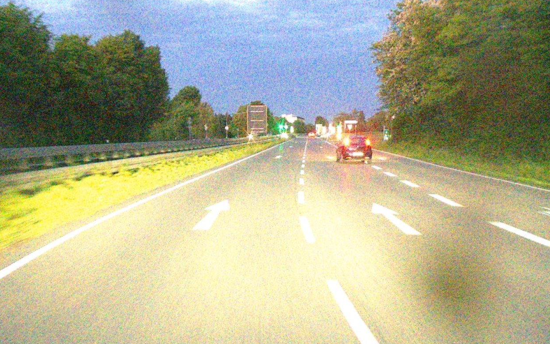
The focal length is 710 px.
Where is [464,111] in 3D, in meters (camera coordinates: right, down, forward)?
(15.07, -4.56, 56.71)

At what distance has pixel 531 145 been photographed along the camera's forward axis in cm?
3872

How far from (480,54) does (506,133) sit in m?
6.99

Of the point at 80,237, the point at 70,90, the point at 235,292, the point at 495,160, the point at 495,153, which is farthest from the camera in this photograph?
the point at 70,90

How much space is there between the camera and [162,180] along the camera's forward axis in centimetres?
2062

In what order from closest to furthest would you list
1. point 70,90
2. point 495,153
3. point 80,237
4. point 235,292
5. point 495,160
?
point 235,292 → point 80,237 → point 495,160 → point 495,153 → point 70,90

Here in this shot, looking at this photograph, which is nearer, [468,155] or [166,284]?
[166,284]

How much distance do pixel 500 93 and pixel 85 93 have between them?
3285 centimetres

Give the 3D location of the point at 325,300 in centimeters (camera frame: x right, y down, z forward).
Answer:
(48, 114, 673)

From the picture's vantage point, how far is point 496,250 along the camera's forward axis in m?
9.83

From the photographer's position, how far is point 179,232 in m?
11.2

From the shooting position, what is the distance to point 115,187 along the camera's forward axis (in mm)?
15552

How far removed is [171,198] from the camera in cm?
1657

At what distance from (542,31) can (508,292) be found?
26.1 meters

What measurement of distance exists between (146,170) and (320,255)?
12792 mm

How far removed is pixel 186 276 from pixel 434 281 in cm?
264

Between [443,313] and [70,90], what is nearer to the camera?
[443,313]

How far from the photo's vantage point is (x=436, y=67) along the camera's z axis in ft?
175

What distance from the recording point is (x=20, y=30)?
148 ft

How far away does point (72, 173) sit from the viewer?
14.9 metres

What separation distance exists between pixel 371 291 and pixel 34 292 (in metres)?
3.27

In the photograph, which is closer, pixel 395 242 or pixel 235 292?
pixel 235 292

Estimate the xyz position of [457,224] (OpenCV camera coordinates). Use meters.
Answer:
(3.21, 0.88, 12.62)
